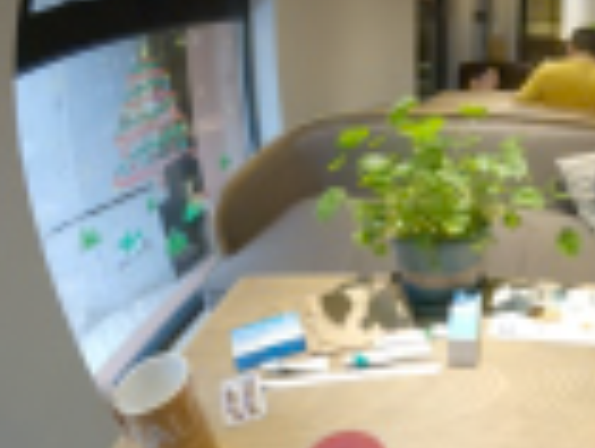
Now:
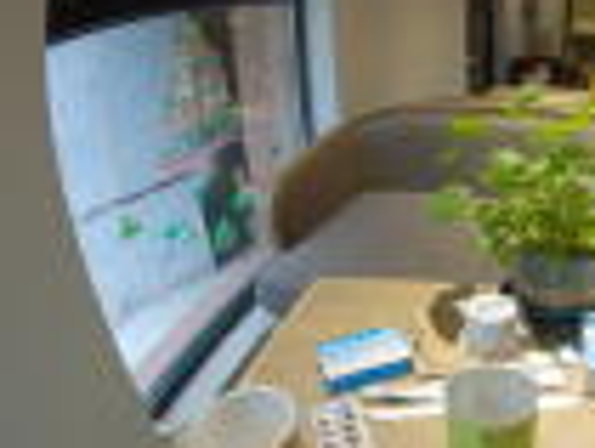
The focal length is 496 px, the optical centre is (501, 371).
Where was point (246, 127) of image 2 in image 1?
[198, 141]
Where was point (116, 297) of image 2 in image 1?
[81, 308]
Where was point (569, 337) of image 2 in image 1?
[441, 315]
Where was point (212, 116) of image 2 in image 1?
[163, 132]
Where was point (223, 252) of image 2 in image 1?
[180, 262]
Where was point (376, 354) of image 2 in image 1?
[276, 334]
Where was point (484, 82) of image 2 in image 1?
[434, 87]
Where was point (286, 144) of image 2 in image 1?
[234, 156]
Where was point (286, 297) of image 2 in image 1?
[219, 296]
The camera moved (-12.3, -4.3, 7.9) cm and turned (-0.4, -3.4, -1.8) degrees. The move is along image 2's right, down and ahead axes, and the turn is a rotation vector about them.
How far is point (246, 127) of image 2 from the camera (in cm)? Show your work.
Same point in image 1: (198, 141)
Lens distortion: too large to triangulate
Depth by eye ≈ 126.8 cm
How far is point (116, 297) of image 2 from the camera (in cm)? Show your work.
Same point in image 1: (81, 308)
Lens distortion: too large to triangulate
Depth by eye ≈ 88.8 cm
